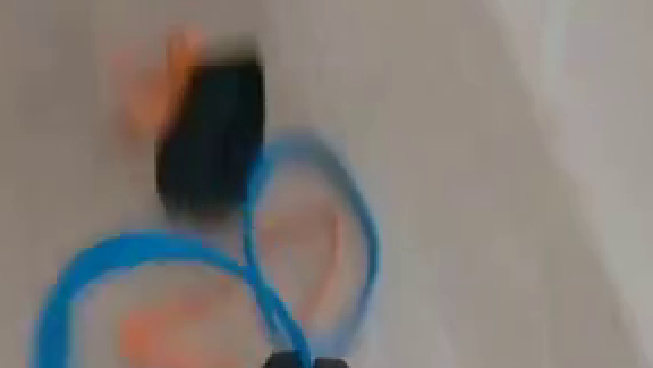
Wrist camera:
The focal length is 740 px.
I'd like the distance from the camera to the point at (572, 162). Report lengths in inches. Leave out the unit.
9
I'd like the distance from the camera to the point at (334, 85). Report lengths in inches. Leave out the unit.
10
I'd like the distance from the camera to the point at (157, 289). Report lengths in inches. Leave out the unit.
8
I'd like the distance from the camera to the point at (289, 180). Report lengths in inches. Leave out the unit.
9
